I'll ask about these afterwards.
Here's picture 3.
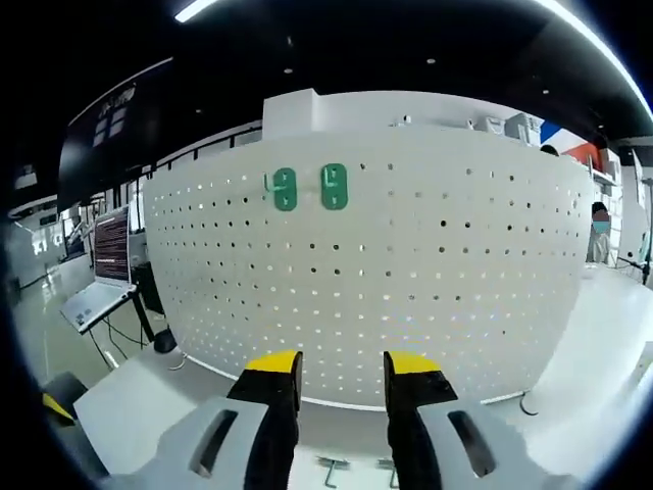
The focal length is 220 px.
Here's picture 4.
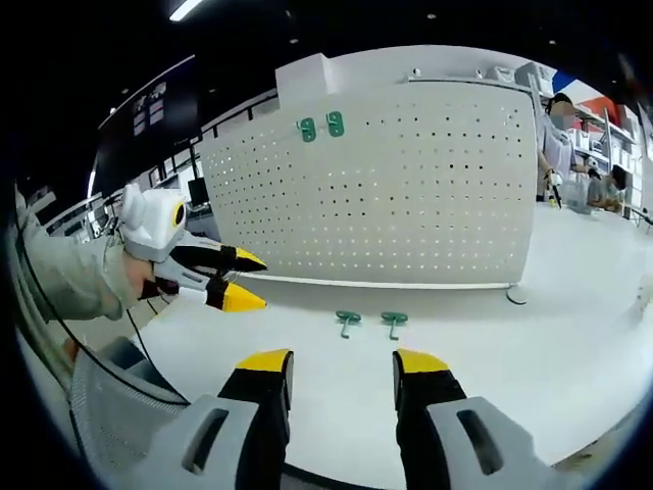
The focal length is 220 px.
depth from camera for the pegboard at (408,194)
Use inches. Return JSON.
{"value_in": 13.0}

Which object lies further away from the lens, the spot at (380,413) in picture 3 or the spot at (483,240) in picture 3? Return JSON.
{"value": "spot at (380,413) in picture 3"}

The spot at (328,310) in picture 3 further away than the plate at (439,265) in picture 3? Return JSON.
{"value": true}

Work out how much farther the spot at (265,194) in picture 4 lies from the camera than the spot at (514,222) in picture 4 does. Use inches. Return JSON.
{"value_in": 5.4}

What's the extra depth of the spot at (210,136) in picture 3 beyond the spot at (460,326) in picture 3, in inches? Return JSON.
{"value_in": 121.5}

